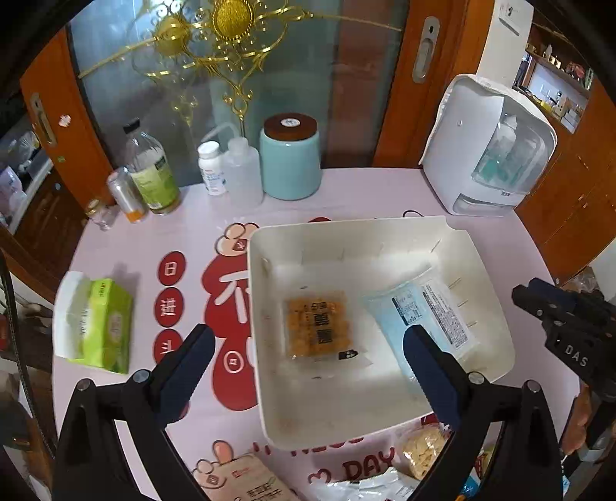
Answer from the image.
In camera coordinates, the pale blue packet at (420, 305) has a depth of 12 in.
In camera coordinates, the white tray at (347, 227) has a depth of 12 in.
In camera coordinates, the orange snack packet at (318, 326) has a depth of 10 in.
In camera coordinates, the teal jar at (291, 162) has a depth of 14 in.
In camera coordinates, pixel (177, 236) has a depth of 15 in.
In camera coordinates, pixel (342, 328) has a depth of 11 in.
